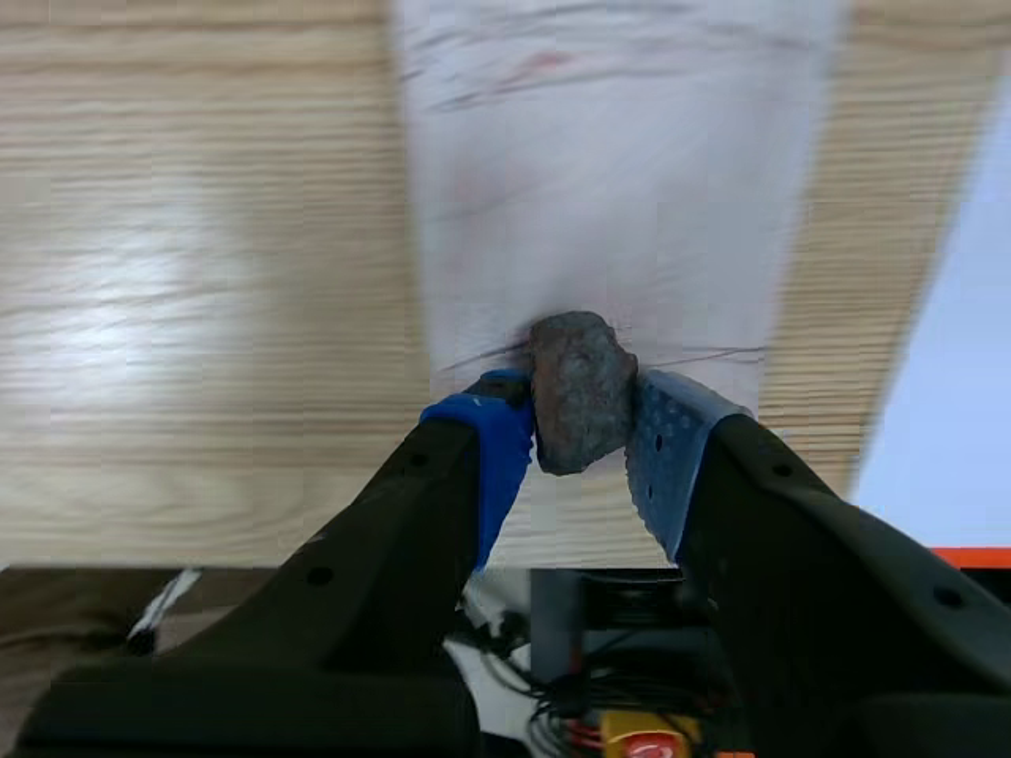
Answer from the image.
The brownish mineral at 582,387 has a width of 2.2 centimeters.
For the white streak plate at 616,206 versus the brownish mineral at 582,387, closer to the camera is the white streak plate.
